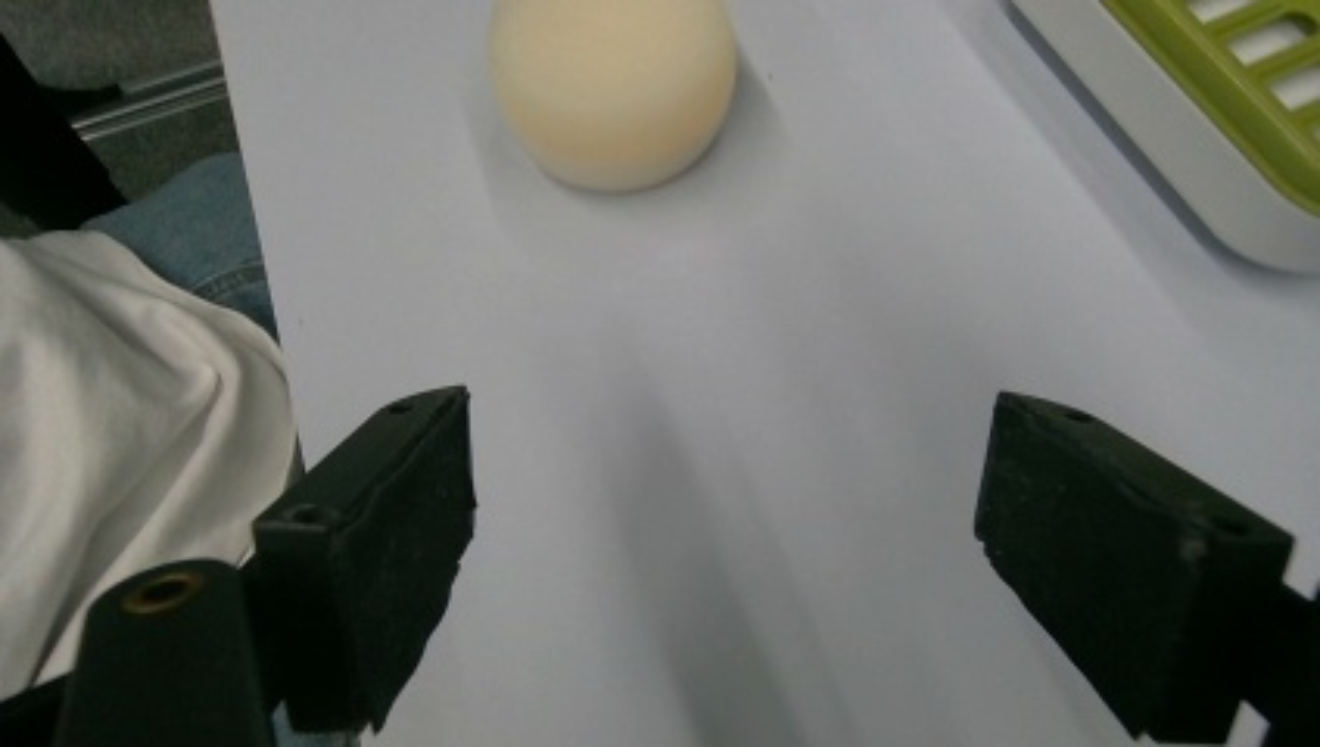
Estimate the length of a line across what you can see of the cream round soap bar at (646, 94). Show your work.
Real size ≈ 6.0 cm
Opposite edges: (496, 94), (730, 94)
Apparent size = 730 - 496 = 234 px
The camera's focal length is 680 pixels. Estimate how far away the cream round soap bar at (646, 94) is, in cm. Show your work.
Depth = focal length × real size / apparent size = 680 × 6.0 / 234 = 17.4 cm
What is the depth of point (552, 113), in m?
0.166
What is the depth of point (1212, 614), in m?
0.060
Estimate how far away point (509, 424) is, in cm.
17.3
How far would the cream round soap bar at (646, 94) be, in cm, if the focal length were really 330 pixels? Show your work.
Depth = focal length × real size / apparent size = 330 × 6.0 / 234 = 8.5 cm
